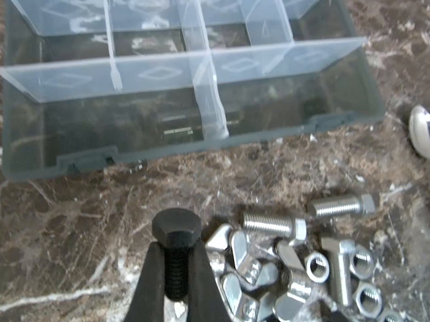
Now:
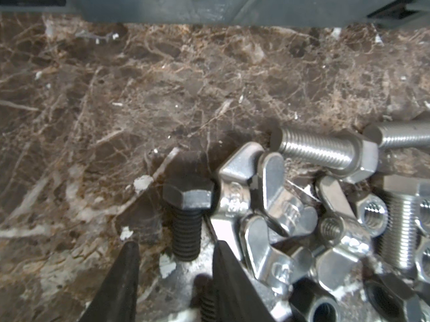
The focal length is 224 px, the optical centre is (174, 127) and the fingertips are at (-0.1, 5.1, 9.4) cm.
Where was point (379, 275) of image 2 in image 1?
[331, 312]
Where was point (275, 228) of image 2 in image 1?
[244, 281]
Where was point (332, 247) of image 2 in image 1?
[287, 292]
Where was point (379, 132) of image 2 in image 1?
[313, 207]
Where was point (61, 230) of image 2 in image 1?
[116, 288]
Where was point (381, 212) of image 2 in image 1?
[324, 264]
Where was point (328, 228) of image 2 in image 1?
[286, 278]
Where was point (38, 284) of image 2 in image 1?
out of view
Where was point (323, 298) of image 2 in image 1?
out of view
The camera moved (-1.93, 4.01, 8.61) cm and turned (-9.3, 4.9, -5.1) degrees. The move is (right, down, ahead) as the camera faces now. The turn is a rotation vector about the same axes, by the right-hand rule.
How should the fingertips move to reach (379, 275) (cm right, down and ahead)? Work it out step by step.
In image 1: (331, 312)
Lens distortion: small
Corrected for the turn = (331, 312) rotated by (9.3, -4.9, 5.1) degrees = (277, 261)
Parallax in x = 277 - 379 = -102 px
Pixels from centre = 277 - 174 = 103 px
Depth = (focal length × move right - pixels from centre × move ahead) / parallax = (224 × (-1.93) - 103 × 8.61) / (-102) = (-432.32 - 886.83) / (-102) = -1319.15 / (-102) = 12.9 cm
Right of the camera ≈ 11.9 cm
Down from the camera ≈ 8.0 cm
Offset = (right, down, depth) - fingertips = (11.9, 8.0, 12.9) - (-0.1, 5.1, 9.4) = (12.0, 2.9, 3.5) cm
Between the fingers? no
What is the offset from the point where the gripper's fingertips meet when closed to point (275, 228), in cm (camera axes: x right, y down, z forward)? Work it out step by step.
In image 1: (244, 281)
Lens distortion: small
Corrected for the turn = (244, 281) rotated by (9.3, -4.9, 5.1) degrees = (207, 234)
Parallax in x = 207 - 275 = -68 px
Pixels from centre = 207 - 174 = 33 px
Depth = (focal length × move right - pixels from centre × move ahead) / parallax = (224 × (-1.93) - 33 × 8.61) / (-68) = (-432.32 - 284.13) / (-68) = -716.45 / (-68) = 10.5 cm
Right of the camera ≈ 4.8 cm
Down from the camera ≈ 4.4 cm
Offset = (right, down, depth) - fingertips = (4.8, 4.4, 10.5) - (-0.1, 5.1, 9.4) = (4.9, -0.7, 1.1) cm
Between the fingers? maybe
